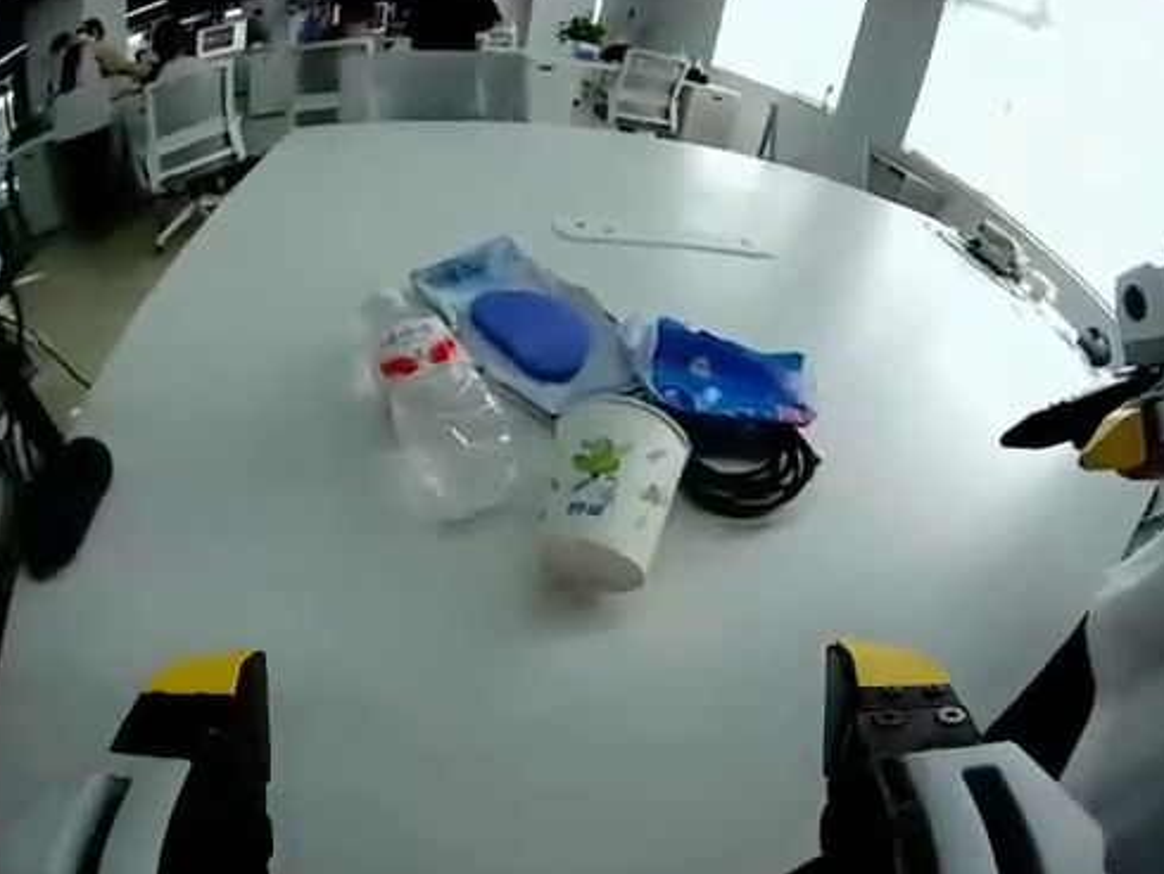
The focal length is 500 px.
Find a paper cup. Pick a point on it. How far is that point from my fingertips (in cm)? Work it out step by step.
Where the fingertips would meet: pixel (536, 626), depth ≈ 12.4 cm
Paper cup: pixel (609, 492), depth ≈ 22.1 cm
Ahead = object depth - fingertip depth = 22.1 - 12.4 = 9.7 cm
Right of the fingertips ≈ 3.0 cm
Down from the fingertips ≈ -2.4 cm
Distance = sqrt(ahead^2 + right^2 + down^2) = sqrt(9.7^2 + 3.0^2 + (-2.4)^2) = 10.4 cm
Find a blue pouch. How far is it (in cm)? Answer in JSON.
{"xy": [528, 328], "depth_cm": 37.4}
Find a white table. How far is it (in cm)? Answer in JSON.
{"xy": [485, 701], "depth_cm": 20.3}
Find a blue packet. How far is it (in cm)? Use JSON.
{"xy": [723, 374], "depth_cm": 34.1}
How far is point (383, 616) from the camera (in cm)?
22.4
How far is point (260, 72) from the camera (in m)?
3.178
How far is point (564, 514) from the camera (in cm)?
22.1
